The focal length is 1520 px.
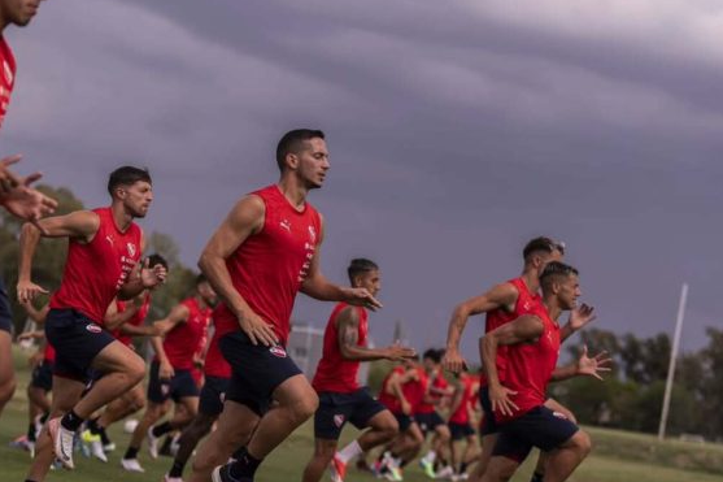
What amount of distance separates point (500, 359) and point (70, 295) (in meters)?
3.62

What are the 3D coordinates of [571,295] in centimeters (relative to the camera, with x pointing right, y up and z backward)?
(182, -47, -1315)

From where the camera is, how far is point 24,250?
13.2 meters

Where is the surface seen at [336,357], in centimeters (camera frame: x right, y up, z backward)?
(-28, -132, -1709)

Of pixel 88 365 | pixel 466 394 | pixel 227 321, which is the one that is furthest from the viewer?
pixel 466 394

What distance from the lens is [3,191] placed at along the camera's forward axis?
640 centimetres

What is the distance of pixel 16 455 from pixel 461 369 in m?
8.55

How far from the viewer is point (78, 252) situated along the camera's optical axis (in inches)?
503

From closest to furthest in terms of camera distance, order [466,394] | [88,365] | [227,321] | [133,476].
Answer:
[227,321]
[88,365]
[133,476]
[466,394]

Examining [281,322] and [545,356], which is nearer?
[281,322]

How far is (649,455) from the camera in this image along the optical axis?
46.6 metres

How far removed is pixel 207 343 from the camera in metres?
22.3

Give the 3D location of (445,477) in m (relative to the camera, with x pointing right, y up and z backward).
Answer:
(1.67, -4.68, -29.98)

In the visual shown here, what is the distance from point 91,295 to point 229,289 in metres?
3.28

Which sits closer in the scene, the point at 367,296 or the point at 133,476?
the point at 367,296

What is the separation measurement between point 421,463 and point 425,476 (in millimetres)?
1938

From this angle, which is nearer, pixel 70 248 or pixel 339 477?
pixel 70 248

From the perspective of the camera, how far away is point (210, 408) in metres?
16.9

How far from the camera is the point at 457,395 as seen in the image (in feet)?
99.5

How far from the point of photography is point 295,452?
3401 cm

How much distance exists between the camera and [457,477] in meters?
29.6

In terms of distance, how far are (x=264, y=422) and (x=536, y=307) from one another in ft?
12.9

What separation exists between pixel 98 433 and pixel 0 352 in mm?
13930
